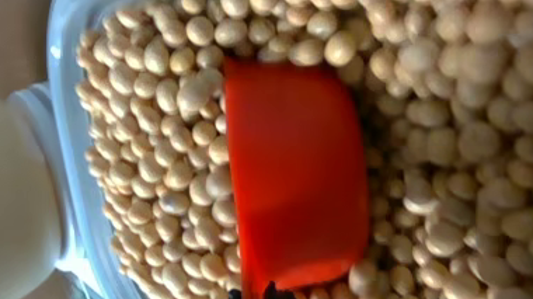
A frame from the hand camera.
The span of the scoop at (293,138) from edge to edge is 2.7 centimetres.
Along its longest axis, the scoop at (293,138) measures 4.8 centimetres.
